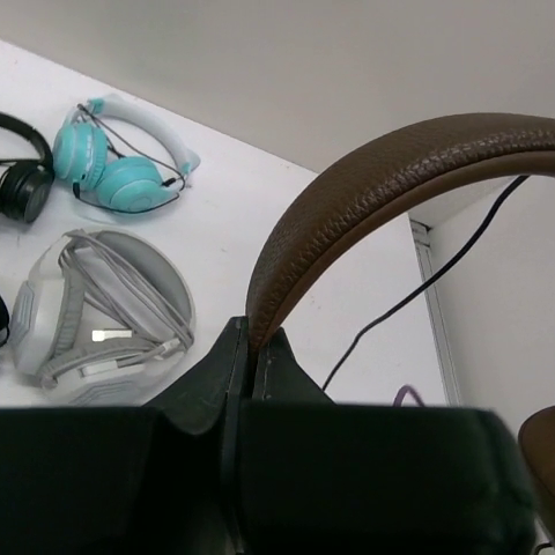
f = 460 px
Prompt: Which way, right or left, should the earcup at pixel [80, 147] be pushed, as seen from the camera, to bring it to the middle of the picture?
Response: right

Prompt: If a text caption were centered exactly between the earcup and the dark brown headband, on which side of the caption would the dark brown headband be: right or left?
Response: right

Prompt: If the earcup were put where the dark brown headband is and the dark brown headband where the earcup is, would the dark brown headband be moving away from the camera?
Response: yes

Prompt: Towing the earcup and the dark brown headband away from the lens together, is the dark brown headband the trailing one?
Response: yes

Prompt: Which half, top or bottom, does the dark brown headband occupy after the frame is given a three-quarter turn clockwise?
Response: top

